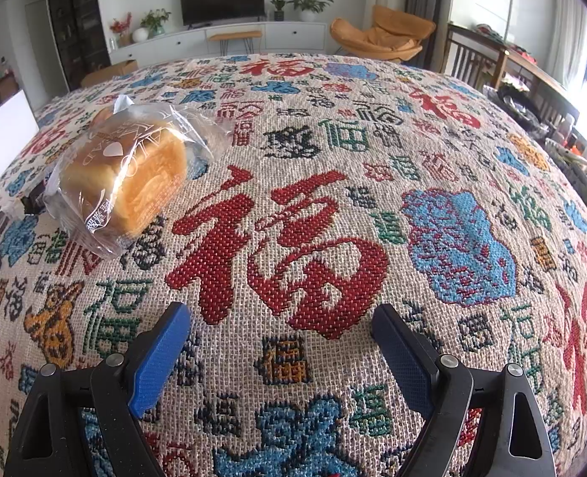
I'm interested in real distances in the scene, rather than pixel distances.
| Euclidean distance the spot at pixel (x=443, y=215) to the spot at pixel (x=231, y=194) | 14.8 cm |
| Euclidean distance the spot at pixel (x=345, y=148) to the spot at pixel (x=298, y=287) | 13.3 cm |
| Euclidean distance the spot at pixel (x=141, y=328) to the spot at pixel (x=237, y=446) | 7.1 cm |
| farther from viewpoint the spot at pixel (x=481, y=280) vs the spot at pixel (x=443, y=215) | the spot at pixel (x=443, y=215) |
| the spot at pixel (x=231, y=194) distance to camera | 16.6 cm |
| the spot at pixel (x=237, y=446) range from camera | 7.9 cm |
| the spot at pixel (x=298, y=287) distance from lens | 12.7 cm |
